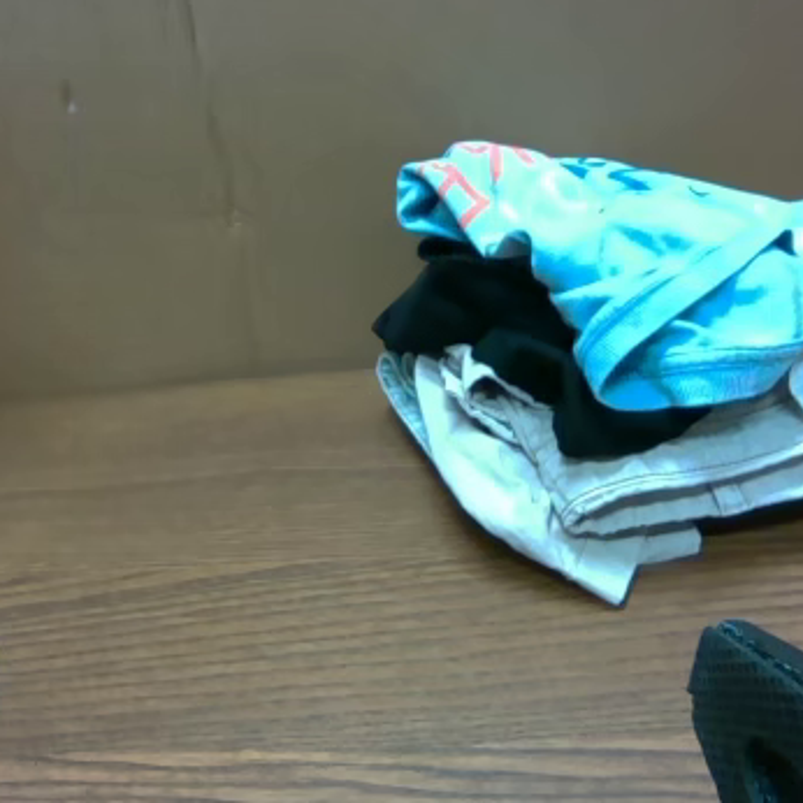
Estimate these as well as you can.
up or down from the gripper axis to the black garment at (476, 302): down
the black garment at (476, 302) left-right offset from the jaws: 8 centimeters to the right
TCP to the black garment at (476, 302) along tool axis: 34 centimeters
